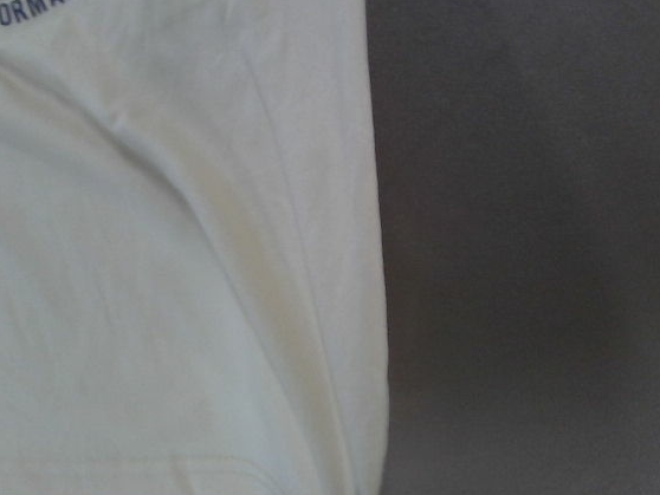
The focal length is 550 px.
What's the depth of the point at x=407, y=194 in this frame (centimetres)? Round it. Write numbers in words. Twenty-one centimetres.
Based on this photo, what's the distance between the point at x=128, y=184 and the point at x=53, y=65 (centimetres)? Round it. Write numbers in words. Six centimetres.
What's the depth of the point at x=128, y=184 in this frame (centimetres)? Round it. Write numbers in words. Twenty-four centimetres.
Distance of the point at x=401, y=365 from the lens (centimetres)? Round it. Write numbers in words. Twenty-two centimetres.
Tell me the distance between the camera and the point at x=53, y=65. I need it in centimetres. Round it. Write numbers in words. Twenty-four centimetres.
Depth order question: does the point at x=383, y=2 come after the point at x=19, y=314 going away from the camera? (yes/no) No.
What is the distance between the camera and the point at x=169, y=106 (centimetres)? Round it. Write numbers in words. Twenty-three centimetres.
